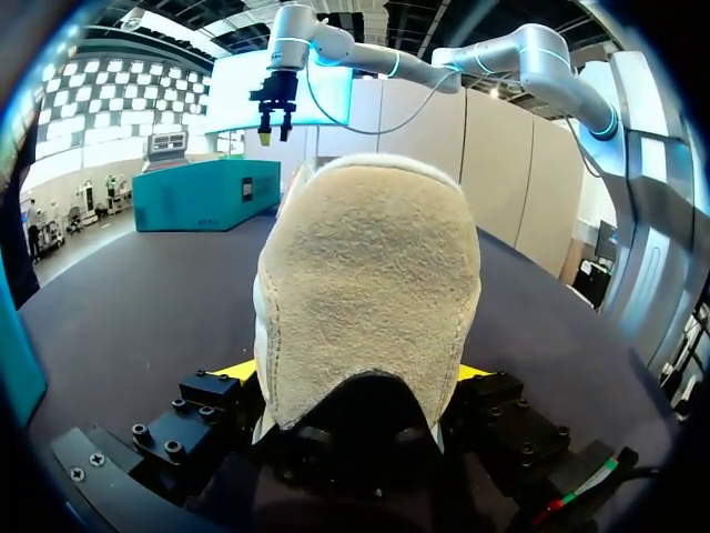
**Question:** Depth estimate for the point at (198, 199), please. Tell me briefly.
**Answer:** Roughly 373mm from the viewpoint.

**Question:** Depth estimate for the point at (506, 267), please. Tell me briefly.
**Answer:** Roughly 348mm from the viewpoint.

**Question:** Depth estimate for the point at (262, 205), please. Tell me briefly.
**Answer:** Roughly 572mm from the viewpoint.

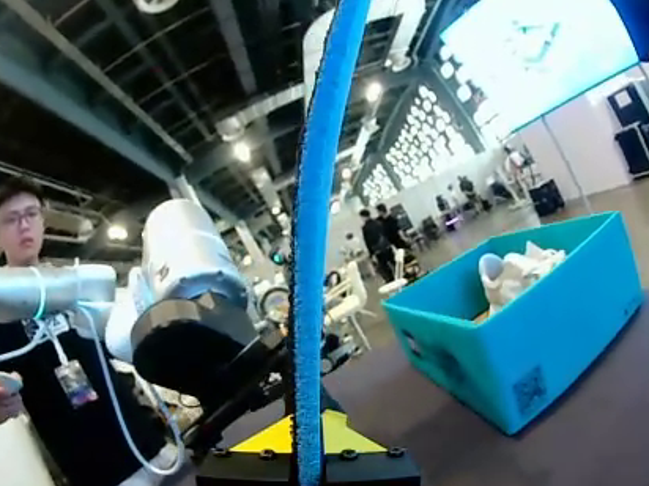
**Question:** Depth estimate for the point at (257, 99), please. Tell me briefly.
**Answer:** Roughly 5900mm from the viewpoint.

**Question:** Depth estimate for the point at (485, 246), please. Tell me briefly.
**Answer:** Roughly 660mm from the viewpoint.

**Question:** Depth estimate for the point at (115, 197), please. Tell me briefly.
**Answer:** Roughly 5799mm from the viewpoint.

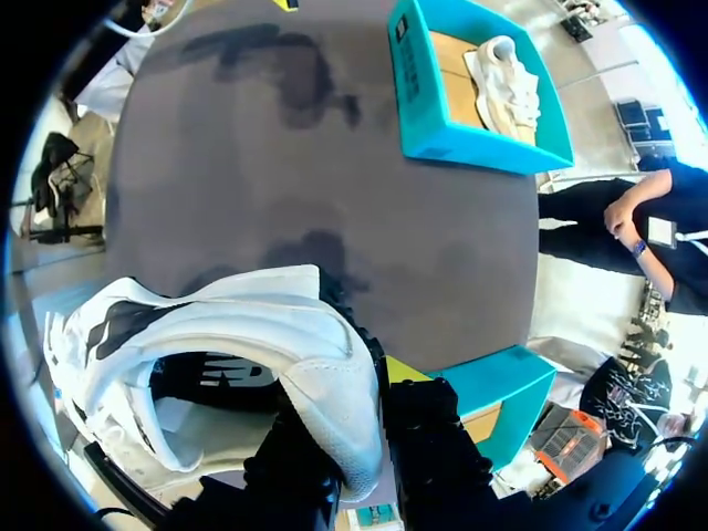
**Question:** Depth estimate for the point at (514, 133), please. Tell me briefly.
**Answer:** Roughly 309mm from the viewpoint.

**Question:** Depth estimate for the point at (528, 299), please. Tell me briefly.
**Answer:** Roughly 458mm from the viewpoint.

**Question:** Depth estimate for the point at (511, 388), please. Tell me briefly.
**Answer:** Roughly 328mm from the viewpoint.

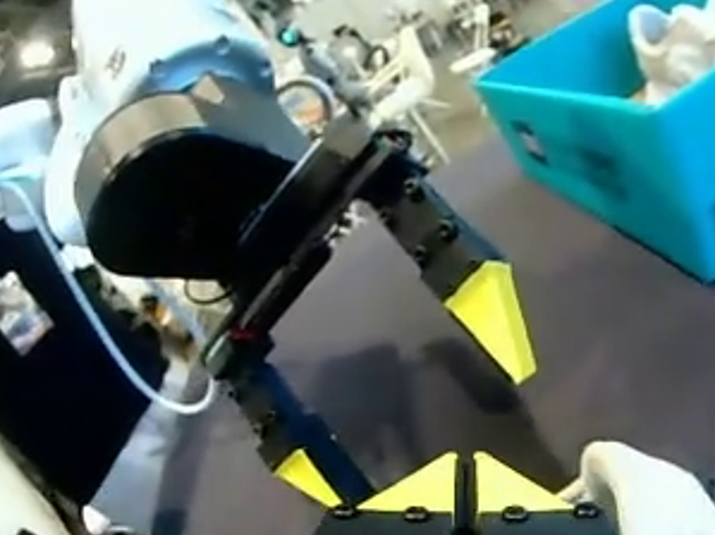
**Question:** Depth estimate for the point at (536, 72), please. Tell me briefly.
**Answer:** Roughly 567mm from the viewpoint.

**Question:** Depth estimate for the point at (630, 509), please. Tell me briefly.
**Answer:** Roughly 124mm from the viewpoint.

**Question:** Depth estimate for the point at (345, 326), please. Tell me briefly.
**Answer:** Roughly 619mm from the viewpoint.

